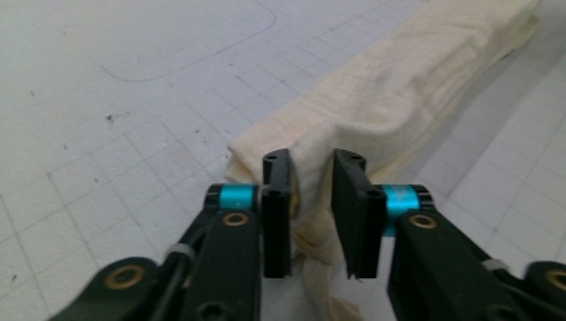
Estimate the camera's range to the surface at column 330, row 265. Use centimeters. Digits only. 10.2
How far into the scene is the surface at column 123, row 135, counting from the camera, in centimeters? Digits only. 15.9
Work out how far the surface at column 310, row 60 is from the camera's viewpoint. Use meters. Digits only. 0.212
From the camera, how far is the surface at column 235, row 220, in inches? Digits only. 2.7
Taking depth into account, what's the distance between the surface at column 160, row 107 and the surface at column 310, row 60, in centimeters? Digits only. 10.9
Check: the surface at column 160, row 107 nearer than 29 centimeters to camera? Yep
